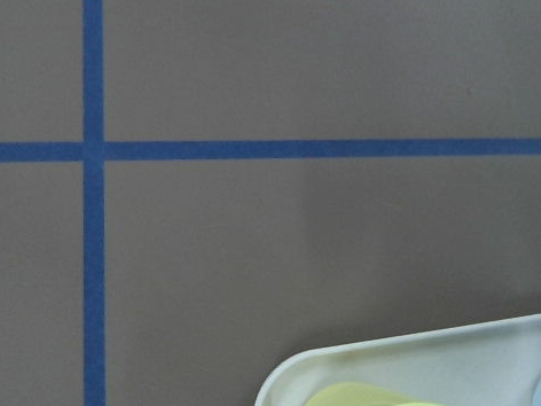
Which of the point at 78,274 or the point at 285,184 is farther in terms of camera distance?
the point at 285,184

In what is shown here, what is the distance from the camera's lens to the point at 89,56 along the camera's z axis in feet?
0.883

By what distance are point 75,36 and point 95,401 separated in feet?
0.591

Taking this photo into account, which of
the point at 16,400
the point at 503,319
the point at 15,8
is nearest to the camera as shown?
the point at 16,400

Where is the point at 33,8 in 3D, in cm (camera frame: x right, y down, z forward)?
(-11.9, -9.7, 26.7)

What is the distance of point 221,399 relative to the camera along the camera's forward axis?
10.24 inches

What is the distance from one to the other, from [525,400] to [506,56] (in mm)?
192

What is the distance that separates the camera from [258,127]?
280 mm

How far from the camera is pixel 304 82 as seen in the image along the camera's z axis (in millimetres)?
287

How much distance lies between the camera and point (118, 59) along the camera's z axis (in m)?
0.272

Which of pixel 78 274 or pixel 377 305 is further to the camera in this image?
pixel 377 305

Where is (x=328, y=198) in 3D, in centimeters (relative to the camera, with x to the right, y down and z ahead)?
(3.1, -0.2, 28.2)

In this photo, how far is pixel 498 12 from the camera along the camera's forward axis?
31.3 cm

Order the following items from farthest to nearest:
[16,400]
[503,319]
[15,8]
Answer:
[503,319] > [15,8] > [16,400]

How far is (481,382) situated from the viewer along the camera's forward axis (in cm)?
28.3

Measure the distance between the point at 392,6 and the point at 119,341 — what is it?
0.758ft

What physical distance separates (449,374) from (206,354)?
5.04 inches

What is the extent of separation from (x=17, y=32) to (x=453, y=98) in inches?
9.16

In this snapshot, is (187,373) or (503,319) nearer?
(187,373)

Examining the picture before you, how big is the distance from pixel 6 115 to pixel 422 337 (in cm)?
23.4

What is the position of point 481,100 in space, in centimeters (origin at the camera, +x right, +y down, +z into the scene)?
(12.0, -5.8, 30.4)

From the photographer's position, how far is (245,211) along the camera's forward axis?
273 mm

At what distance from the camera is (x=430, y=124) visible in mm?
297
